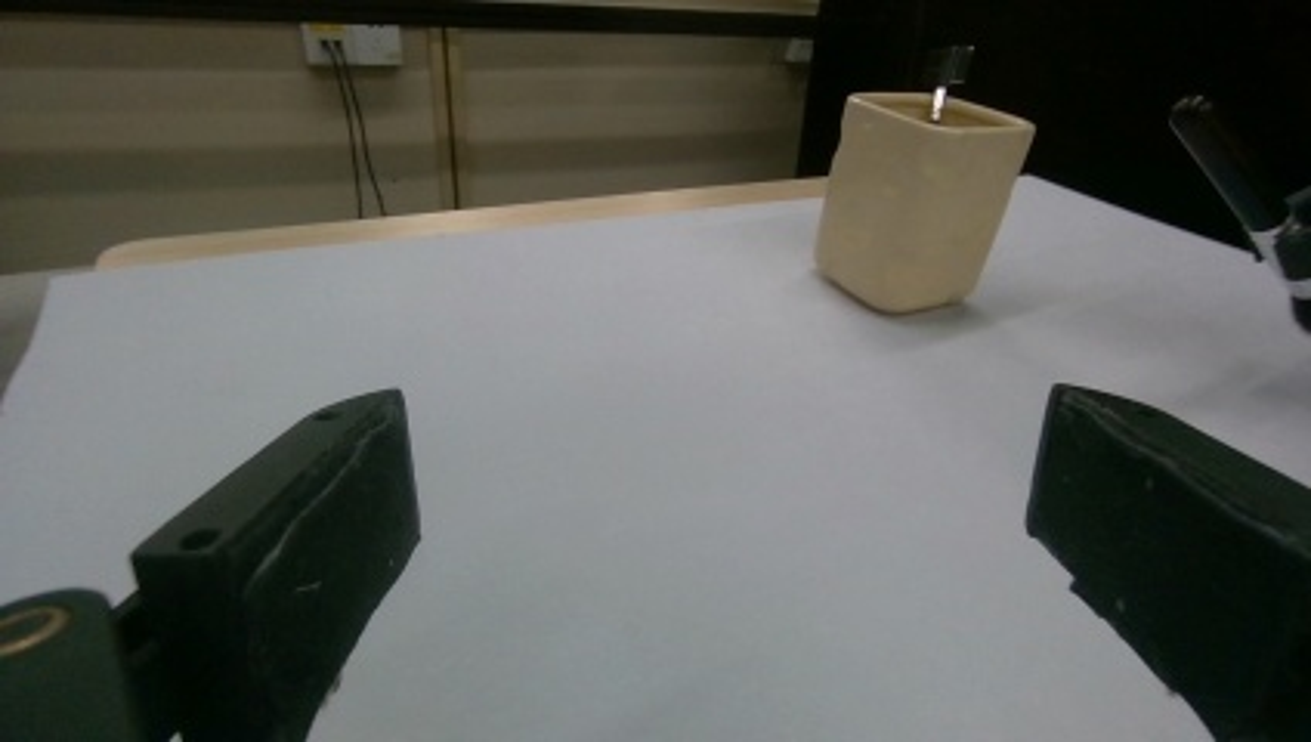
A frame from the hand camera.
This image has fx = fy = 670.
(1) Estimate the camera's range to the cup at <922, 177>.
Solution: Depth: 345 millimeters.
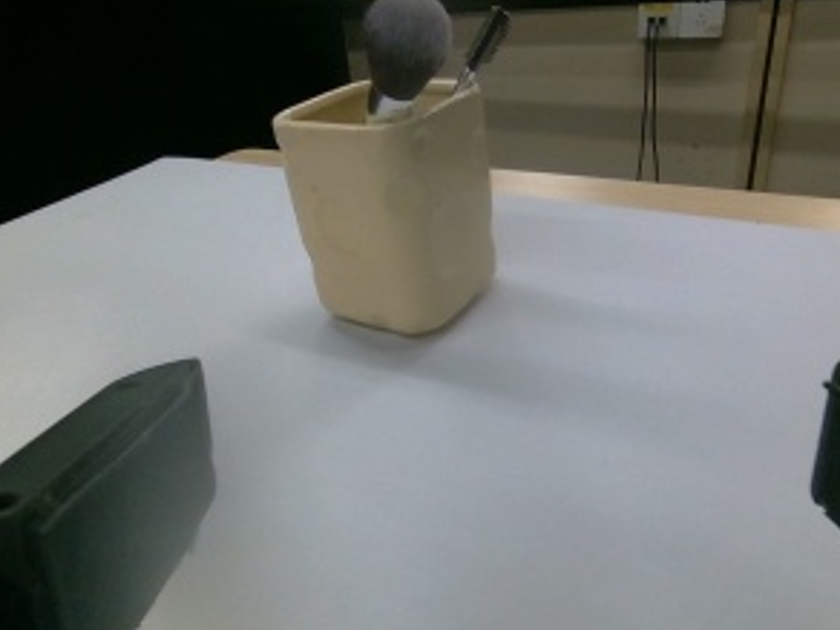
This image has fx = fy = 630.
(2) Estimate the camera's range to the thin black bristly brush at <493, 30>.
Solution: Depth: 284 millimeters.
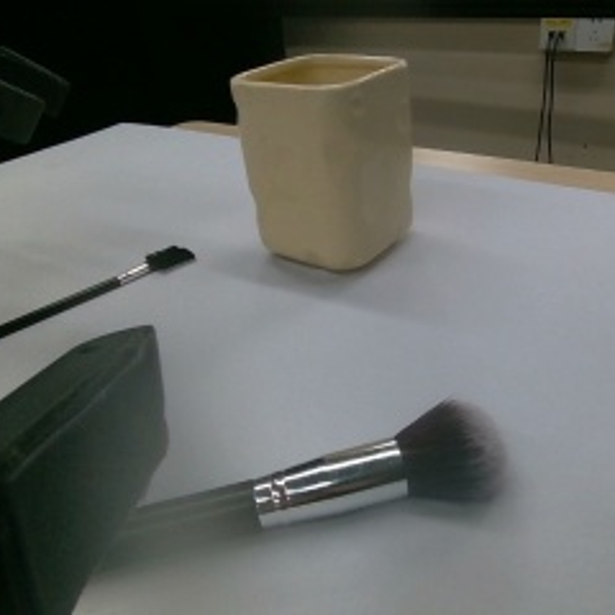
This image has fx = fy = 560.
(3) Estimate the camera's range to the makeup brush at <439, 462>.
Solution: Depth: 191 millimeters.
